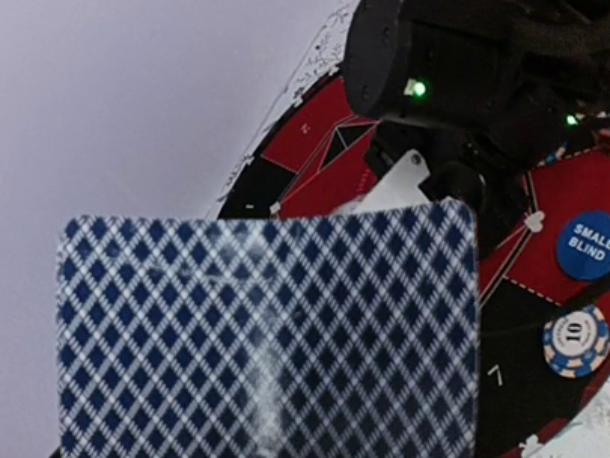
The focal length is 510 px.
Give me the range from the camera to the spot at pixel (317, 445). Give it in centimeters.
6.2 cm.
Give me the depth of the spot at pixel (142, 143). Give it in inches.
22.6 in.
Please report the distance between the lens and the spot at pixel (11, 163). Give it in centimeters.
48.8 cm.
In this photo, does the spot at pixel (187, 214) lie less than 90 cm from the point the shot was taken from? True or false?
True.
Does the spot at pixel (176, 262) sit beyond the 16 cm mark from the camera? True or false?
False.
